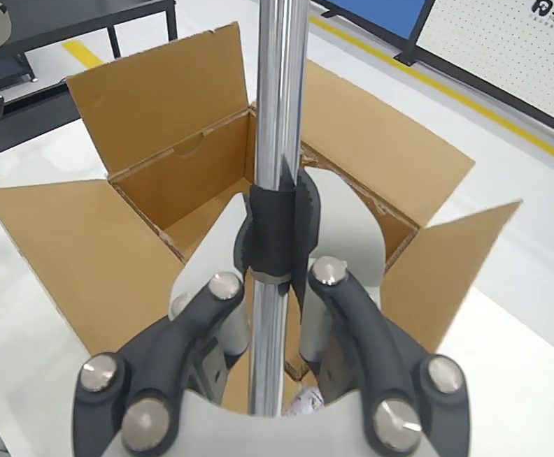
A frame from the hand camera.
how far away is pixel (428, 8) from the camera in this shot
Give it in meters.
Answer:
1.941 meters
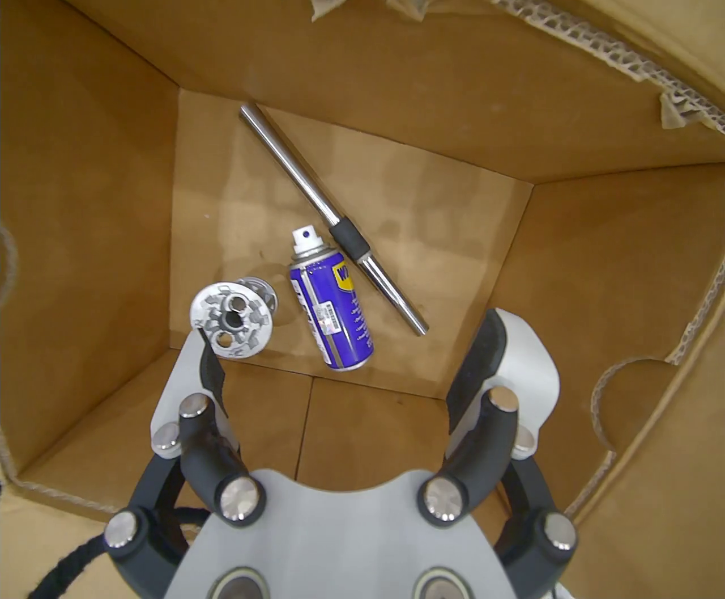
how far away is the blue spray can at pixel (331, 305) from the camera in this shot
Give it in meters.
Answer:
0.213 meters
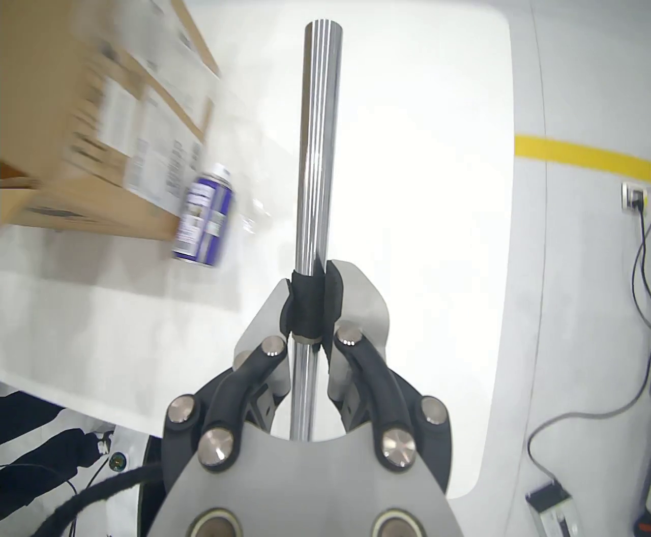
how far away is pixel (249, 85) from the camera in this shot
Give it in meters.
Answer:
0.307 meters
